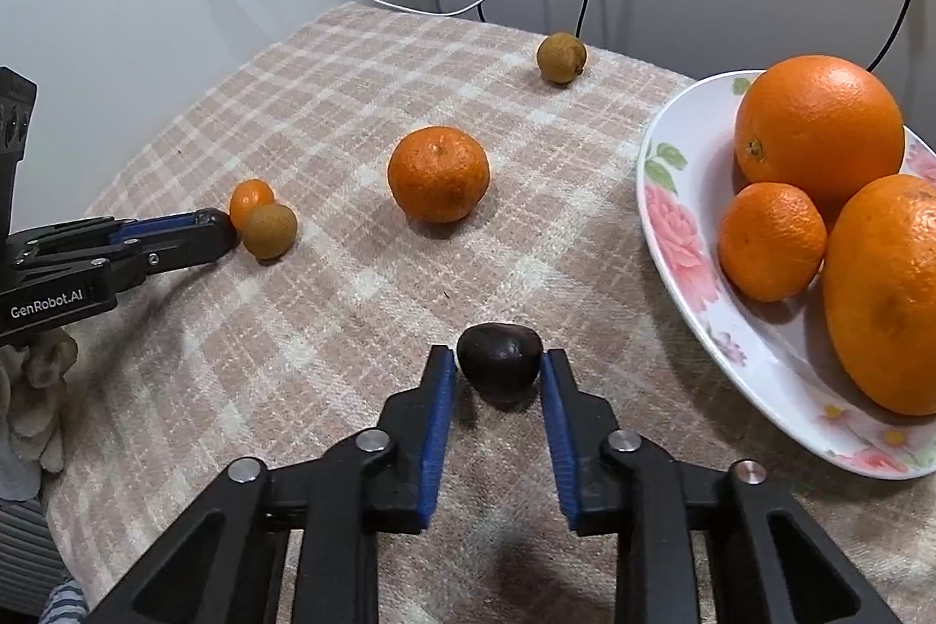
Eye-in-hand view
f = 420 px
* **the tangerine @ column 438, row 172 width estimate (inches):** 1.5
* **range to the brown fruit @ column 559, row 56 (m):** 0.207
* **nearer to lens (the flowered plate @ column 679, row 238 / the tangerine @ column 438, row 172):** flowered plate
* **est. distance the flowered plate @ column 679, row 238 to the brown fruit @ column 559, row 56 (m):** 0.135
